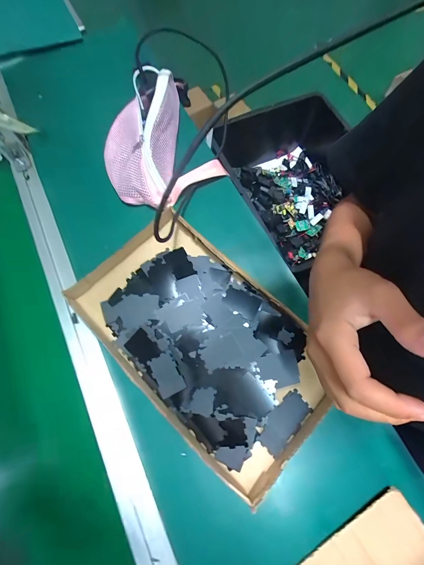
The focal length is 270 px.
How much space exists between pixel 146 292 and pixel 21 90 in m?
0.600

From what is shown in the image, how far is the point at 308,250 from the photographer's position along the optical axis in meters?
0.891

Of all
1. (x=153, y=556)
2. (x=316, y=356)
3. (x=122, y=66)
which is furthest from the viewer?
(x=122, y=66)

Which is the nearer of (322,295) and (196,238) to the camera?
(322,295)

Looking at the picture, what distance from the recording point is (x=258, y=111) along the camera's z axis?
2.647 feet

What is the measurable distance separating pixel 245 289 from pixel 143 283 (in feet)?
0.493

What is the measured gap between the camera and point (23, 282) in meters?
0.447

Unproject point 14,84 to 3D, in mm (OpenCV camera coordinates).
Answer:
(-424, -425, 572)

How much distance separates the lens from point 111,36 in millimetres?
523

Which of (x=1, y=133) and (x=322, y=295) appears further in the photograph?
(x=1, y=133)

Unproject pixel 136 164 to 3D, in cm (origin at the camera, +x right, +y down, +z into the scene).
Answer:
(-11.9, -18.7, 42.3)

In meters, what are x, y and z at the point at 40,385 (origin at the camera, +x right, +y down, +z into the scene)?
(-0.307, 0.184, 0.477)

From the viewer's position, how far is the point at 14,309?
44.5 cm

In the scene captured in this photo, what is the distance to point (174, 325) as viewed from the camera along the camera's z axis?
0.370m

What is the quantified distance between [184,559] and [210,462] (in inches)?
5.16

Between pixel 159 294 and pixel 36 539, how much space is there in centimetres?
31.1

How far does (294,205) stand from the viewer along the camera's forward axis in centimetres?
92.8

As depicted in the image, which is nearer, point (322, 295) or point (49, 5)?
point (322, 295)

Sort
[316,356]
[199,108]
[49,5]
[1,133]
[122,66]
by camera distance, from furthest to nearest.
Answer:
[199,108] → [122,66] → [1,133] → [49,5] → [316,356]

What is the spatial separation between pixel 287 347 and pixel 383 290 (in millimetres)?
166

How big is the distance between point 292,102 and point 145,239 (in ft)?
2.573

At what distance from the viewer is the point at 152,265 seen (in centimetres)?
39.9

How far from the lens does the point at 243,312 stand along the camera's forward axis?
0.374m
